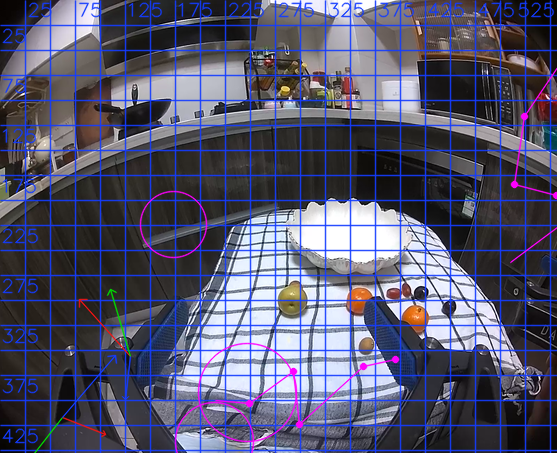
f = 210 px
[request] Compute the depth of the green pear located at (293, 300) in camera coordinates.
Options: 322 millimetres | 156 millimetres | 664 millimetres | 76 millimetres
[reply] 322 millimetres
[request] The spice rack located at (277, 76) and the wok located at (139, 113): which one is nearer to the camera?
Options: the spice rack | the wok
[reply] the wok
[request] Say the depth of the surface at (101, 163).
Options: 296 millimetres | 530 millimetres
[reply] 530 millimetres
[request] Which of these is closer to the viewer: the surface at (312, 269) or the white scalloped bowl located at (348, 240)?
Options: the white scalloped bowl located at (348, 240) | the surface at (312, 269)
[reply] the surface at (312, 269)
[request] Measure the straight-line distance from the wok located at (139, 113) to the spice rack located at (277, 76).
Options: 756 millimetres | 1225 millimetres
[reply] 756 millimetres
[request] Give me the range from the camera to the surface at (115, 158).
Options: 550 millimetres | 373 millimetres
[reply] 550 millimetres
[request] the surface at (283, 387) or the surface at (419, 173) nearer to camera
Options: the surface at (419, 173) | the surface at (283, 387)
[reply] the surface at (283, 387)
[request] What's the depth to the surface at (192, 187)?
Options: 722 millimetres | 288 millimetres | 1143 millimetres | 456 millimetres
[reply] 722 millimetres
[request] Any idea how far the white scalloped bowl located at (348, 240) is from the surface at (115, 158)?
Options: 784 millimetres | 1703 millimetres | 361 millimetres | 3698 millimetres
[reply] 784 millimetres
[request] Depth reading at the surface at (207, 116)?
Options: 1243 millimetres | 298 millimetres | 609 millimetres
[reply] 609 millimetres
